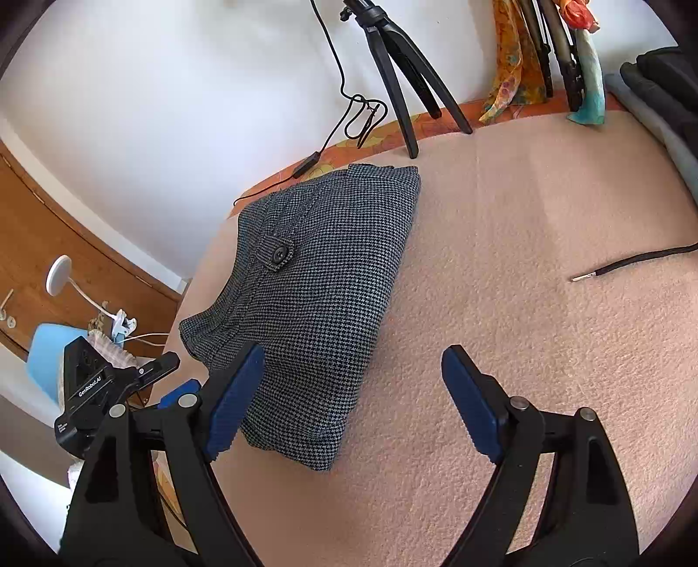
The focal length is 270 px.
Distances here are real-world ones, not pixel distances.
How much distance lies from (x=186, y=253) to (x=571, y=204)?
1359 mm

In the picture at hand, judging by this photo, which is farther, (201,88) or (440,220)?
(201,88)

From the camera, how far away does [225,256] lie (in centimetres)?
45.3

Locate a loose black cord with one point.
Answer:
(647, 256)

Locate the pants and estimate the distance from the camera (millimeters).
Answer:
[314, 297], 190 millimeters

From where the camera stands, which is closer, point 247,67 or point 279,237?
point 279,237

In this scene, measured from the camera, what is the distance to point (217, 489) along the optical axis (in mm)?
43

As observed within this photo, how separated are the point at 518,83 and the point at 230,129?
1.659ft

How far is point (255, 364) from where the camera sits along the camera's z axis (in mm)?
102

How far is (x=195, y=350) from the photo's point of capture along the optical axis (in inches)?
8.56

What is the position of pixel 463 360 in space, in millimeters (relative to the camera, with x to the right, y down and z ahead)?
(43, 32, 92)

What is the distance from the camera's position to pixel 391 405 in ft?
0.550

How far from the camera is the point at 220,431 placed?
0.064 m

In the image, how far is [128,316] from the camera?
1145mm

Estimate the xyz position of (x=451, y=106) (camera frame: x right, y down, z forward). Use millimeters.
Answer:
(115, -192, 245)

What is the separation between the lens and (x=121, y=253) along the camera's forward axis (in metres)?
1.220

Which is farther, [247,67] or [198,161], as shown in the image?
[198,161]

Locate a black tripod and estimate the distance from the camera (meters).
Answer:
(384, 67), 0.218 meters

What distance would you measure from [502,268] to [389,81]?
219 millimetres

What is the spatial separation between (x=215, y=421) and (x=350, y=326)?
120 millimetres
